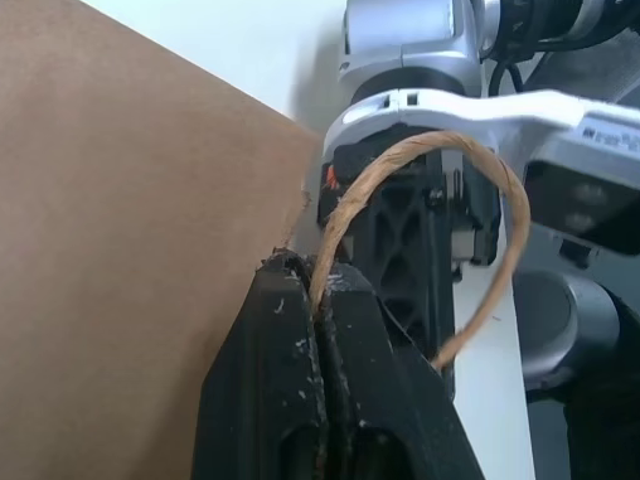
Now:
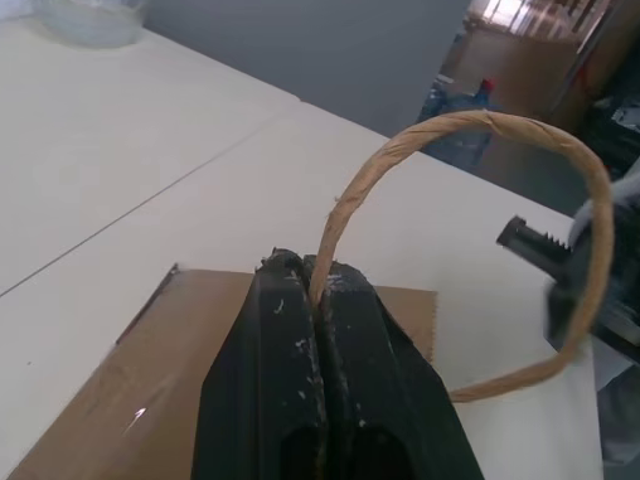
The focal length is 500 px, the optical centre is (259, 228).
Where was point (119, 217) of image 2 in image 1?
out of view
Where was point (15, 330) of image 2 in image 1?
out of view
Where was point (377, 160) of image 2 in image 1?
moved
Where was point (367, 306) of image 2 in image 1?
on the gripper
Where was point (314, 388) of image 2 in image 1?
on the gripper
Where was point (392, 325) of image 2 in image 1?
on the gripper
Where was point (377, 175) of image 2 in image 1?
moved
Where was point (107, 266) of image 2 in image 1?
out of view
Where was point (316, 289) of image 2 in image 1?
on the gripper
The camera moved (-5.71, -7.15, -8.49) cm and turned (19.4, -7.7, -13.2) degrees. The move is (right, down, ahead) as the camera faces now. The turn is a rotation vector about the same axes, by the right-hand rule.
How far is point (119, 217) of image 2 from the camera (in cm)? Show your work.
Same point in image 1: out of view, so can't triangulate
Depth ≈ 40.0 cm
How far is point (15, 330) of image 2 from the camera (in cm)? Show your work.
Same point in image 1: out of view, so can't triangulate
Depth ≈ 29.6 cm
